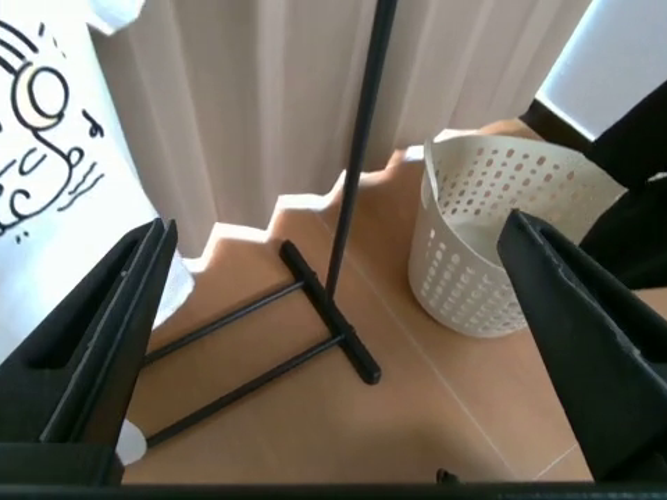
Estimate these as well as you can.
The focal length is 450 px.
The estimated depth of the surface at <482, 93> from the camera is 134.9 centimeters.
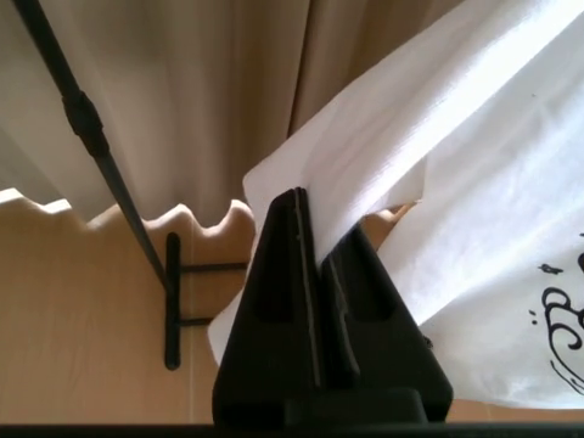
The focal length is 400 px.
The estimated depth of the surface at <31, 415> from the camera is 101.9 centimeters.
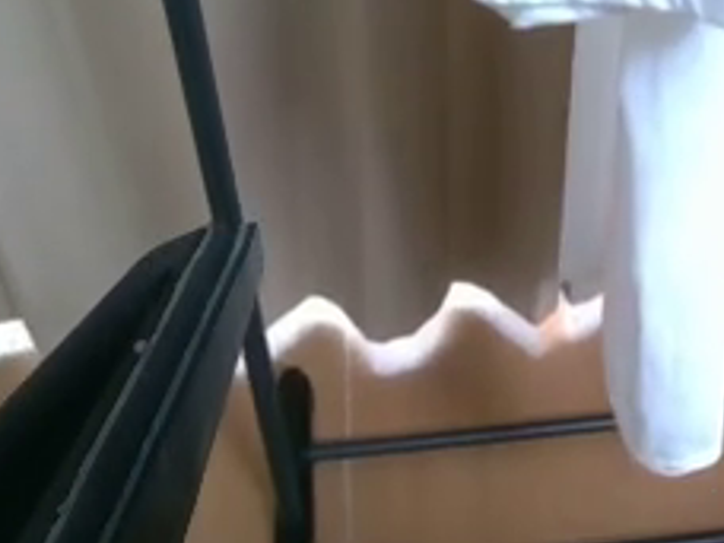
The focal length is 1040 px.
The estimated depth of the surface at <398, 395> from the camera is 124.8 centimeters.
